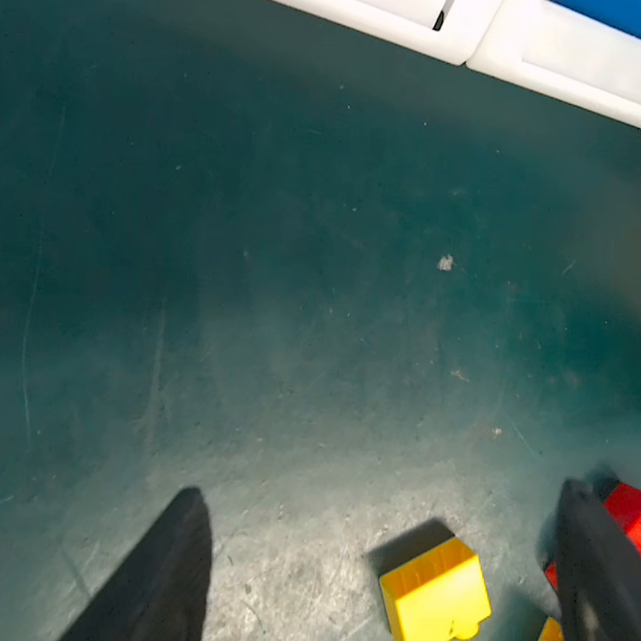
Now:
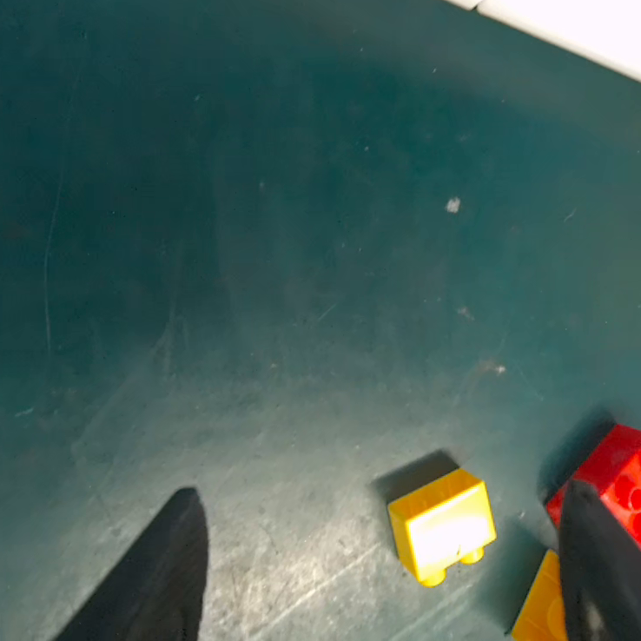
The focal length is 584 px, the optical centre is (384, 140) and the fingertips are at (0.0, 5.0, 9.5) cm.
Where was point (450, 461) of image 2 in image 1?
[445, 530]
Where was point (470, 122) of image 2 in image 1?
[462, 176]
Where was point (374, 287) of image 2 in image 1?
[364, 352]
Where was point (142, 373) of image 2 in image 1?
[124, 454]
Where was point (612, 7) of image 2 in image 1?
[608, 57]
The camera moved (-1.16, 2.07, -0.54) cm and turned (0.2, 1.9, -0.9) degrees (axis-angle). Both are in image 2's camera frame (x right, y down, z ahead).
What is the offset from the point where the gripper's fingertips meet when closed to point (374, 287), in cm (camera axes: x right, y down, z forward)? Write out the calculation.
Match in image 1: (364, 352)
Lens distortion: small
With the camera's turn undone = (364, 352) rotated by (-0.2, -1.9, 0.9) degrees = (341, 354)
Parallax in y = 354 - 287 = 67 px
Pixels from centre = 354 - 140 = 214 px
Depth = (focal length * move down - pixels from centre * move ahead) / parallax = (584 * 2.07 - 214 * (-0.54)) / 67 = (1208.88 - (-115.56)) / 67 = 1324.44 / 67 = 19.8 cm
Right of the camera ≈ -0.3 cm
Down from the camera ≈ 4.7 cm
Offset = (right, down, depth) - fingertips = (-0.3, 4.7, 19.8) - (0.0, 5.0, 9.5) = (-0.3, -0.3, 10.3) cm
Between the fingers? no
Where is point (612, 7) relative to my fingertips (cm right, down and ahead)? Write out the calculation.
Match in image 1: (608, 57)
Lens distortion: small
With the camera's turn undone = (608, 57) rotated by (-0.2, -1.9, 0.9) degrees = (587, 63)
Parallax in y = 63 - 7 = 56 px
Pixels from centre = 63 - 140 = -77 px
Depth = (focal length * move down - pixels from centre * move ahead) / parallax = (584 * 2.07 - (-77) * (-0.54)) / 56 = (1208.88 - 41.58) / 56 = 1167.3 / 56 = 20.8 cm
Right of the camera ≈ 8.2 cm
Down from the camera ≈ -4.5 cm
Offset = (right, down, depth) - fingertips = (8.2, -4.5, 20.8) - (0.0, 5.0, 9.5) = (8.2, -9.5, 11.3) cm
Between the fingers? no
